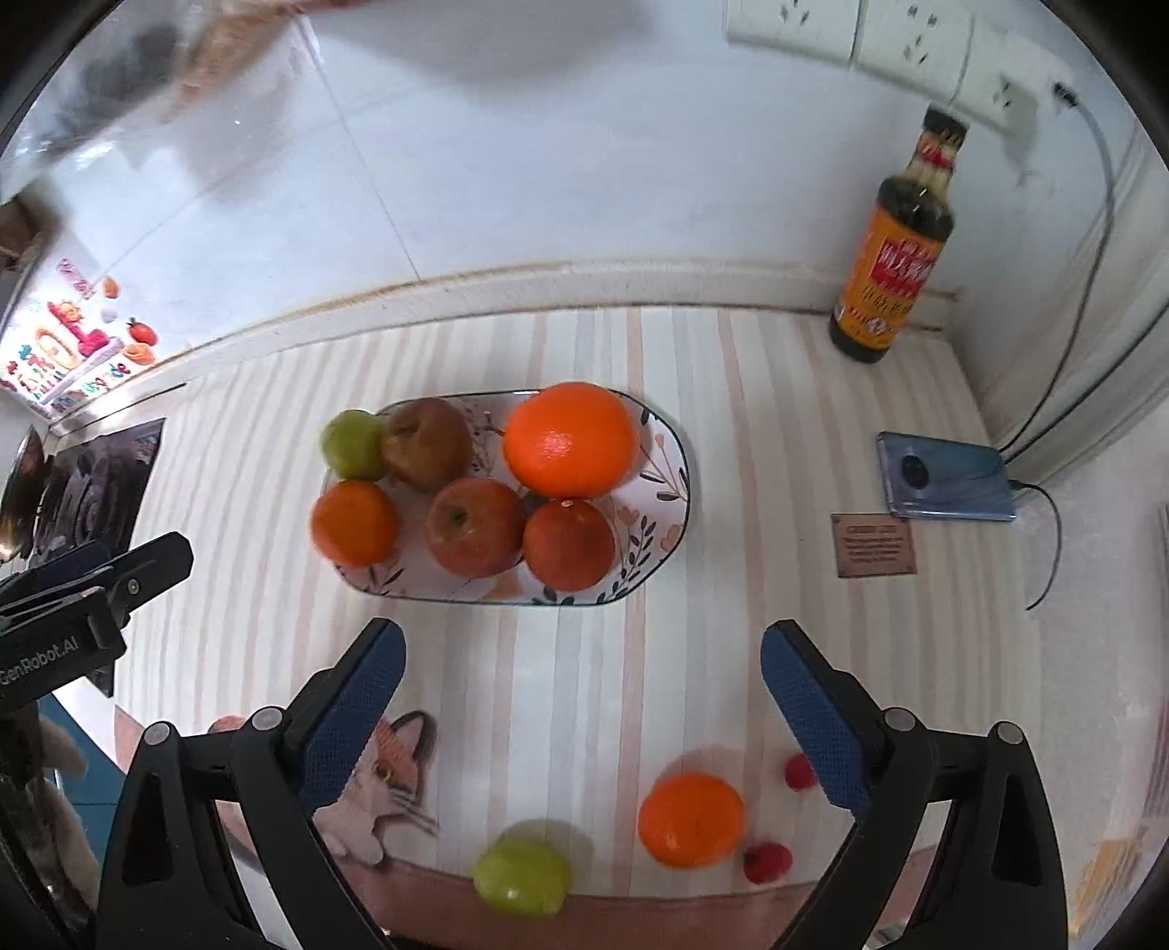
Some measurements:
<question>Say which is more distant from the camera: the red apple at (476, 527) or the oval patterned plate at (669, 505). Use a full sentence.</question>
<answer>Looking at the red apple at (476, 527) and the oval patterned plate at (669, 505), the one further back is the oval patterned plate.</answer>
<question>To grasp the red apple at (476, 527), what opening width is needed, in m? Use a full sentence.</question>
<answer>The width of the red apple at (476, 527) is 0.058 m.</answer>
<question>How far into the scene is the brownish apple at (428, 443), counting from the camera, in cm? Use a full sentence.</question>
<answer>From the lens, the brownish apple at (428, 443) is about 28.3 cm away.</answer>
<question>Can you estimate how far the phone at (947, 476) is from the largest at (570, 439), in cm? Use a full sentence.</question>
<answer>The phone at (947, 476) lies at a distance from the largest at (570, 439) of about 31.5 cm.</answer>
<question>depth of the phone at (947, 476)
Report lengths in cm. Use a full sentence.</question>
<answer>From where the picture was taken, the phone at (947, 476) is about 28.8 cm away.</answer>
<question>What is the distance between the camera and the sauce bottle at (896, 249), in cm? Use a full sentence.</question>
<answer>The distance from the camera to the sauce bottle at (896, 249) is 22.9 cm.</answer>
